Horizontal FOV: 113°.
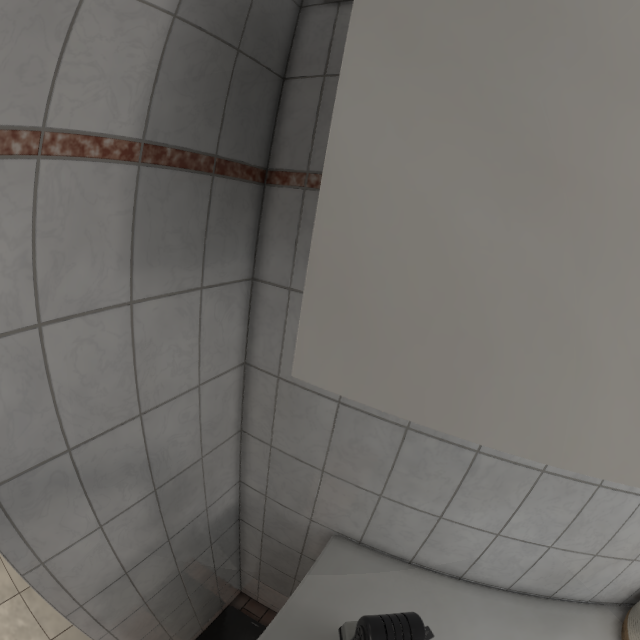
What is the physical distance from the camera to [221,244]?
22.02 inches

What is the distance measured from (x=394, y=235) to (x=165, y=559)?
900mm

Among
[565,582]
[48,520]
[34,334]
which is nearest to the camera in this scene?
[34,334]

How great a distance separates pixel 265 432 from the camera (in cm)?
76.0

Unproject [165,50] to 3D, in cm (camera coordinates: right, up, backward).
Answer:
(-21.5, 37.6, -30.5)

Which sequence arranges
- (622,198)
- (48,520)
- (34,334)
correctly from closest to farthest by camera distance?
1. (622,198)
2. (34,334)
3. (48,520)

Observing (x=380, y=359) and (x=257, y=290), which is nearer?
(x=380, y=359)

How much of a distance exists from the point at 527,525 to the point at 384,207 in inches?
28.70

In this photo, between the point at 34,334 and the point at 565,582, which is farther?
the point at 565,582

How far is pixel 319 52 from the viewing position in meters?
0.492

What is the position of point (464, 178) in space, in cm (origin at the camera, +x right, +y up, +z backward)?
(7.6, 7.5, -14.8)

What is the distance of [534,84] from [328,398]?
2.032 ft

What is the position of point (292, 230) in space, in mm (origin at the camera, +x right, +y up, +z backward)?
(-53, 172, -607)

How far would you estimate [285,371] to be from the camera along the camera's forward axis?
68.8 cm

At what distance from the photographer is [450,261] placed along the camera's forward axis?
6.39 inches

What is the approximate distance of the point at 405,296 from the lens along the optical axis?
0.584ft

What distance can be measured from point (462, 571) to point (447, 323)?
0.815 meters

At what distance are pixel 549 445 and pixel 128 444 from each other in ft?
1.908

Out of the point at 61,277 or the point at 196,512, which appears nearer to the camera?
the point at 61,277

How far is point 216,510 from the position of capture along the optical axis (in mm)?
782

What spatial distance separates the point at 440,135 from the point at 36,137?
39.4 cm

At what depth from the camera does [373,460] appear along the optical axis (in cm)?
63.7

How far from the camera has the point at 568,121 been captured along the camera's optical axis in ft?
0.369
